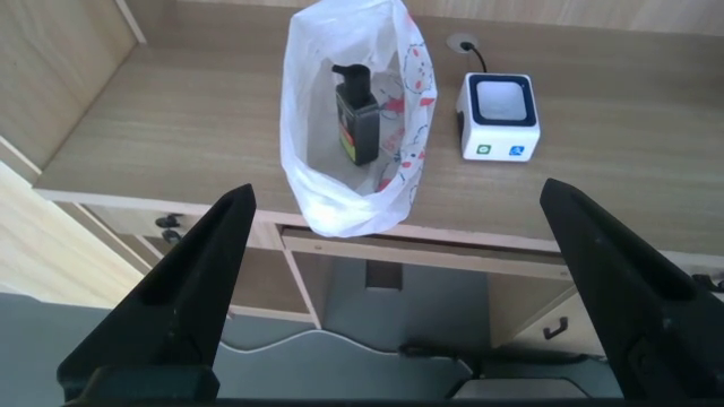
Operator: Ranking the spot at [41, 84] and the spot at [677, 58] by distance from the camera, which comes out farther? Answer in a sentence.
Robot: The spot at [677, 58] is further.
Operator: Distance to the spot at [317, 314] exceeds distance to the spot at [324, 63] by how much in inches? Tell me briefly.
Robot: Roughly 16.8 inches.
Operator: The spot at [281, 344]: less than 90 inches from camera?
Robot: yes
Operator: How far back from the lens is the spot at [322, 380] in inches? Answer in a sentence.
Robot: It's roughly 41.2 inches from the lens.
